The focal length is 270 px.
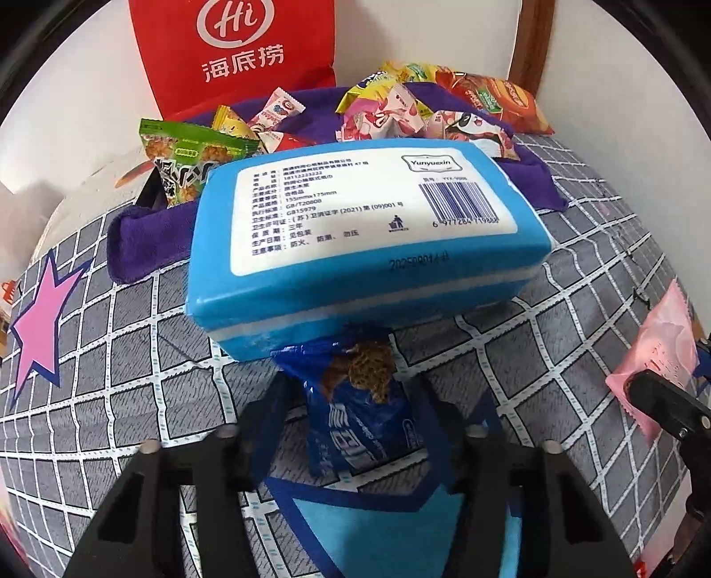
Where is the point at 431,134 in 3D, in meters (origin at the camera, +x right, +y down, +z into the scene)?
(0.070, -0.151, 0.193)

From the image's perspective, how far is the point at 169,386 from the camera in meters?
0.117

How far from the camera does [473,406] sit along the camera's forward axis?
116 millimetres

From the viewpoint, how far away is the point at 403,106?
0.566 ft

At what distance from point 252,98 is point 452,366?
347mm

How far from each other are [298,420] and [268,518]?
0.161ft

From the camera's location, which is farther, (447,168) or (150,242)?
(150,242)

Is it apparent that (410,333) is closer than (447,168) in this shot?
No

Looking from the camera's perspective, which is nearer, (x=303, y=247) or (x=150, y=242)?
(x=303, y=247)

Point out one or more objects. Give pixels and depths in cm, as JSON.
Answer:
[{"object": "blue tissue pack", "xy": [365, 222], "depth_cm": 9.3}, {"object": "green snack packet", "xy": [191, 155], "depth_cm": 11.4}, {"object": "dark blue snack packet", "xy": [355, 422], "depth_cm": 10.7}]

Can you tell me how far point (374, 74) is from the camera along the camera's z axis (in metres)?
0.197

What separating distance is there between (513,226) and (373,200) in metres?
0.060

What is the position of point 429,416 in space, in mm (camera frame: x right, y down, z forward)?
(28, 38, 90)

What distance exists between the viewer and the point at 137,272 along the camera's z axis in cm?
14.7

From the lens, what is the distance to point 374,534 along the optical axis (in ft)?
0.283

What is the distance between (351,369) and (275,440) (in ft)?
0.138

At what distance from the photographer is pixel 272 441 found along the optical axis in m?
0.083

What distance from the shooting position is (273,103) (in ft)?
0.670
